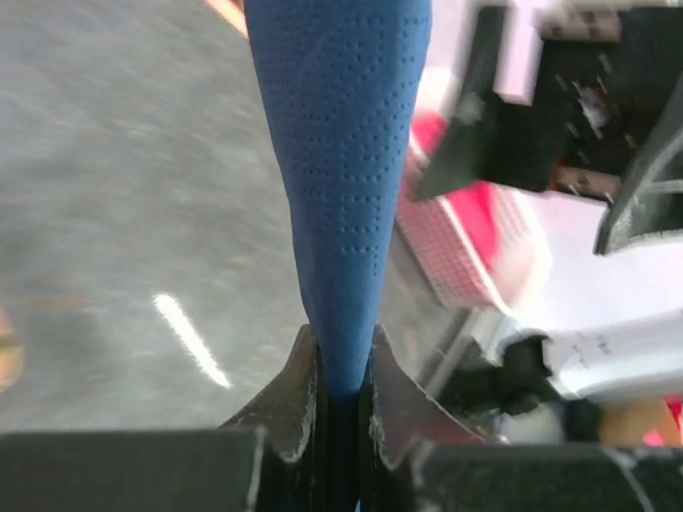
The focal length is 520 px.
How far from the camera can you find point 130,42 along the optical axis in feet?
1.717

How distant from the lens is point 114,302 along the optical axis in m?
0.419

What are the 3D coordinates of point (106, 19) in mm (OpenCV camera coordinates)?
(-228, -229, 511)

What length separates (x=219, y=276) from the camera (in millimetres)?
501

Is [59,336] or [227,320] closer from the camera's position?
[59,336]

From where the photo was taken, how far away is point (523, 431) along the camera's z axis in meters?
0.816

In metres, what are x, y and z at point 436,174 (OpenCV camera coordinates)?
(0.049, -0.042, 0.267)

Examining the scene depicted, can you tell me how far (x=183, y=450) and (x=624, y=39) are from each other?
289 millimetres

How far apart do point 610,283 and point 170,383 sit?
74.3cm

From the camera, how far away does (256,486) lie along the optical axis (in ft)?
0.124

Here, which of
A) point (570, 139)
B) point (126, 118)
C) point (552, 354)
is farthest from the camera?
point (552, 354)

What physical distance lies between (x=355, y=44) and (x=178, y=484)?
0.211 feet

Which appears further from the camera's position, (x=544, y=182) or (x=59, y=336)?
(x=59, y=336)

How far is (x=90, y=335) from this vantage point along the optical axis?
39.6 centimetres

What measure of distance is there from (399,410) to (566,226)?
86.7 centimetres

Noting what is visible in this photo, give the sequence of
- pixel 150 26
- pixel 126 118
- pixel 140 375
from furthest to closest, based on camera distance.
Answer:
pixel 150 26
pixel 126 118
pixel 140 375

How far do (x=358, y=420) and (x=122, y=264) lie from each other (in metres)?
0.387

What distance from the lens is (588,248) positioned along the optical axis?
86.5 cm

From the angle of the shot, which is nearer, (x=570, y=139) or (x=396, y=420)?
(x=396, y=420)

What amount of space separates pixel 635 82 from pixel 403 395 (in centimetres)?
23.2

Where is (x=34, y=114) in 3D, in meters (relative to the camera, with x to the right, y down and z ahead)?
(-0.248, -0.115, 0.426)

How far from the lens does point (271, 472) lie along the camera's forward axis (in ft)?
0.140

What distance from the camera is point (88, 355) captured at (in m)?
0.391
